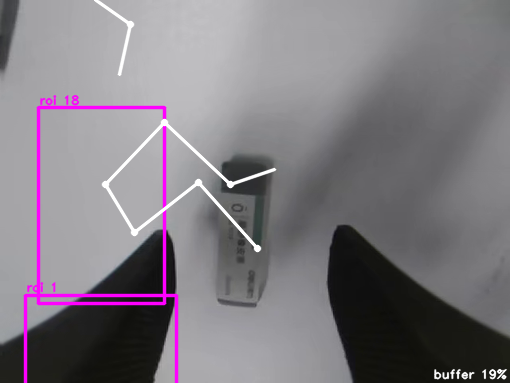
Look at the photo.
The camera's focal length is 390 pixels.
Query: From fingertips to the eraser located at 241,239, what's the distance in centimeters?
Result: 1.5 centimetres.
